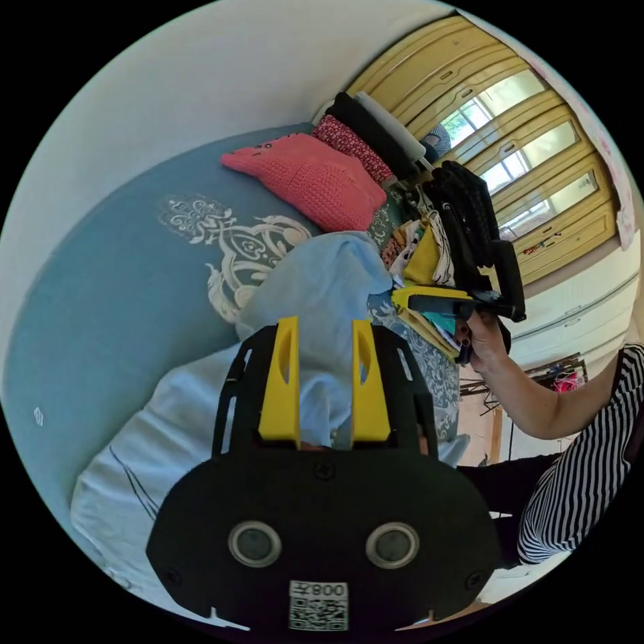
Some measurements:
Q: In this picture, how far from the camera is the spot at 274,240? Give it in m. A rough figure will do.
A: 0.28m
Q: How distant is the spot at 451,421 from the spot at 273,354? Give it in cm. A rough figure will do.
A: 52cm
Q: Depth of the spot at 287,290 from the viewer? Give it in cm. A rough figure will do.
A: 26cm
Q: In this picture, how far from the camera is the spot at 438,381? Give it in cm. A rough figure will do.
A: 43cm
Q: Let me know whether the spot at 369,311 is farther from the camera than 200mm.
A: Yep
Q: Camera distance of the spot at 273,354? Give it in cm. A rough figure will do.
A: 9cm
